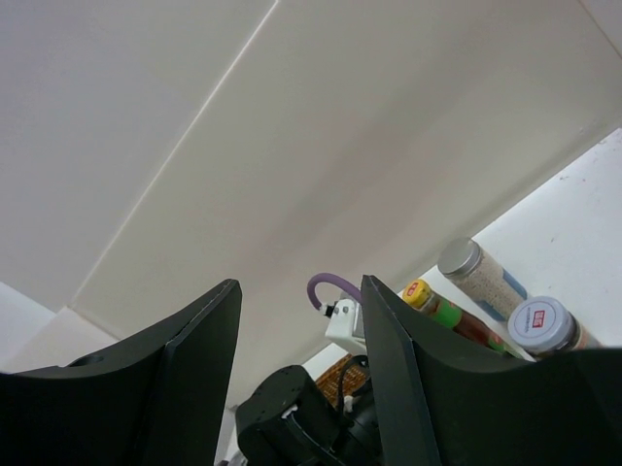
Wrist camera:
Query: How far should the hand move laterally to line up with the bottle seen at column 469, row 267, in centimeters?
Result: 19.7 centimeters right.
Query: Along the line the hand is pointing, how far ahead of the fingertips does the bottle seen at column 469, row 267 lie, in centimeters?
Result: Approx. 18.6 centimeters.
